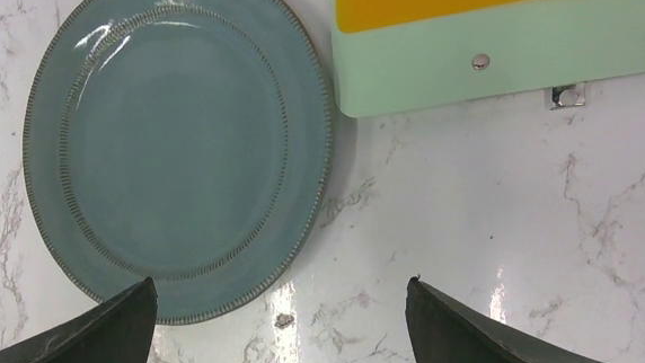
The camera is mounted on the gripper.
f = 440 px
Is the grey-green plate at pixel 178,134 within 100 millimetres of the gripper's fingertips by straight-line distance?
Answer:
no
Does forward motion of 200 millimetres put the gripper's fingertips on the far side of the point level with the mint-green board at pixel 582,35?
Answer:
yes
Should the gripper move right or left so that it ends up farther from the mint-green board at pixel 582,35?
Answer:
left
which way does the mint-green board at pixel 582,35 move in the image to get to the grey-green plate at pixel 178,134, up or down?
Answer:
down
